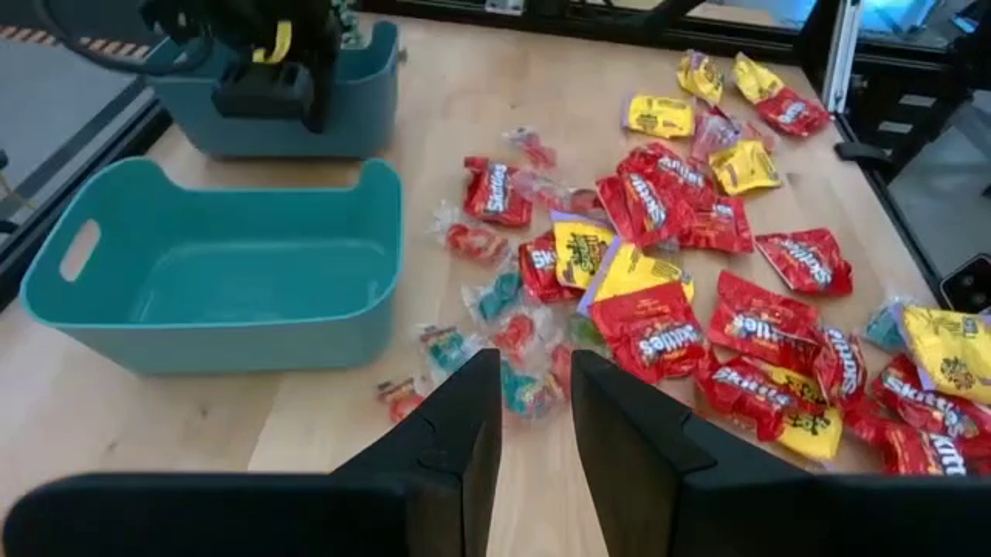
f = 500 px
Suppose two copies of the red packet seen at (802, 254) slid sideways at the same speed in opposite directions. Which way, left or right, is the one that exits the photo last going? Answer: Left.
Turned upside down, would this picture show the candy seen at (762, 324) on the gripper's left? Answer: Yes.
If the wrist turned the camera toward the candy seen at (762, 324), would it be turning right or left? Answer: Right.
